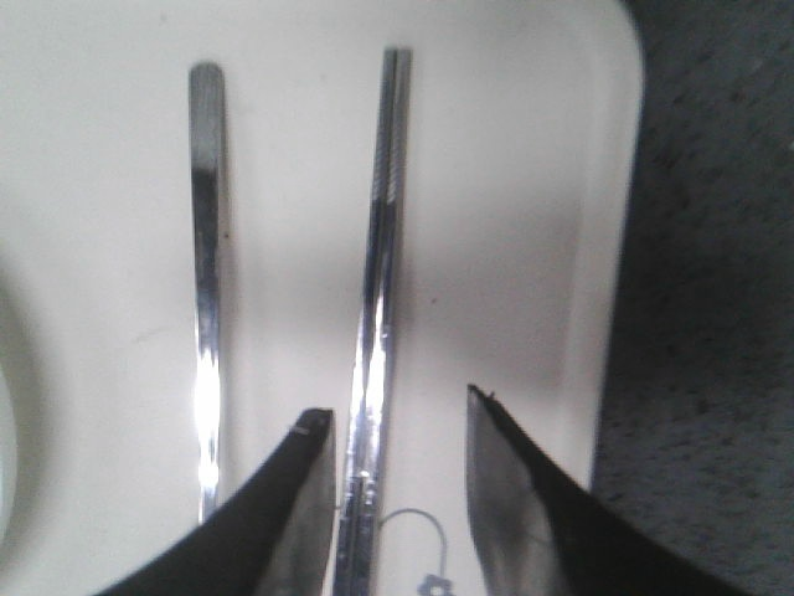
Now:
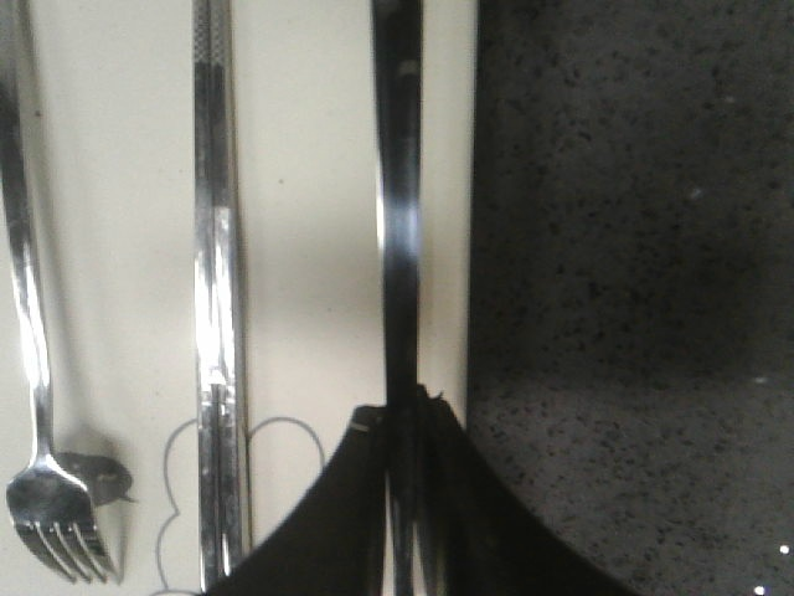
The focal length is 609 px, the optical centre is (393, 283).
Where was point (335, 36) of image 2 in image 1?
[492, 185]
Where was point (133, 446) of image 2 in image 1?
hidden
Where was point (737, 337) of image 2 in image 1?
out of view
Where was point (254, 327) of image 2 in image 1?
[397, 427]
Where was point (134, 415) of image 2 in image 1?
hidden
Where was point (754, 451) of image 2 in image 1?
out of view
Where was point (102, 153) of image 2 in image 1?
[280, 271]
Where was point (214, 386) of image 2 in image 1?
[357, 479]
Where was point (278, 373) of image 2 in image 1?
[414, 469]
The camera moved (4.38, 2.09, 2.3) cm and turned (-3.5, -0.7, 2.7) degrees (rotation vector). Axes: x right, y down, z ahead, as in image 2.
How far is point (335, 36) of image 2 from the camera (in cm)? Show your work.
Same point in image 1: (492, 185)
Lens distortion: small
With the camera's turn undone = (492, 185) rotated by (3.5, 0.7, -2.7) degrees = (495, 141)
Parallax in x = 495 - 335 = 160 px
Pixels from centre = 495 - 393 = 102 px
Depth = (focal length * move right - pixels from centre * move ahead) / parallax = (609 * 4.38 - 102 * 2.3) / 160 = (2667.42 - 234.6) / 160 = 2432.82 / 160 = 15.2 cm
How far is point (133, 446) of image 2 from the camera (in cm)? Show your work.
Same point in image 1: hidden, so can't triangulate
Depth by eye: about 17.9 cm
